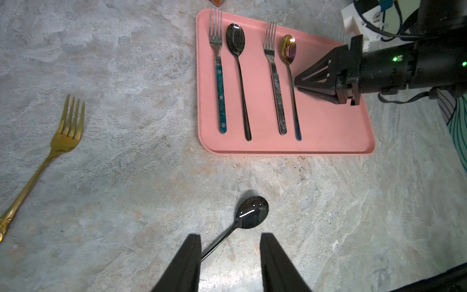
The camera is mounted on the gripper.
For alignment with the gold fork at 67,136, the direction of travel is left.
The remaining forward travel before the fingers are even with the pink tray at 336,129 is 10.3 inches.
Relative to my fingers, the pink tray is on my right.
The lateral offset of the grey-handled fork at 270,38 from the gripper fingertips is 3.3 inches right.
From the viewpoint of this photo, the grey-handled fork at 270,38 is 13.8 inches away.
